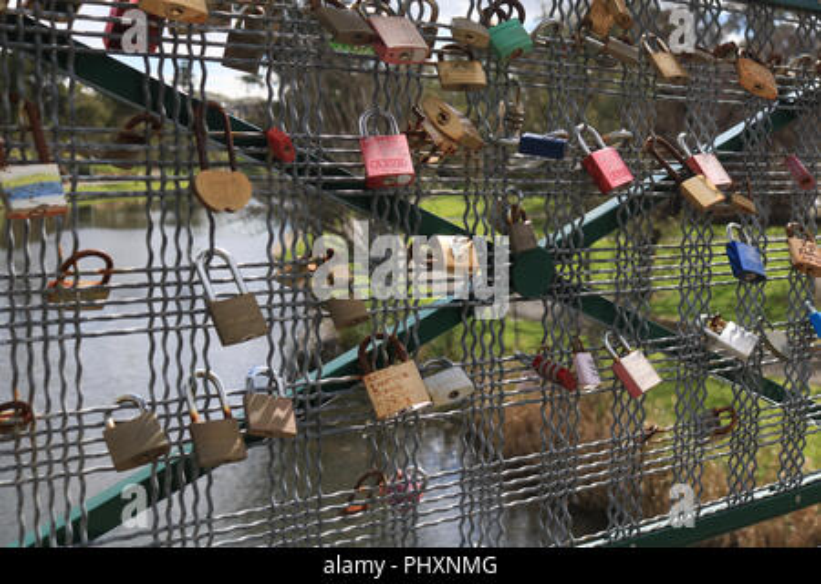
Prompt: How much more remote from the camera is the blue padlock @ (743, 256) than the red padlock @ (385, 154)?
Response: 19.8 cm.

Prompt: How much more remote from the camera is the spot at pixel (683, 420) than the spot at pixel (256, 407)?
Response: 29.8 cm.

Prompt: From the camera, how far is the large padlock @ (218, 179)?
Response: 80.2 cm.

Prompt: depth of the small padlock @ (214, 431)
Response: 79.2 cm.

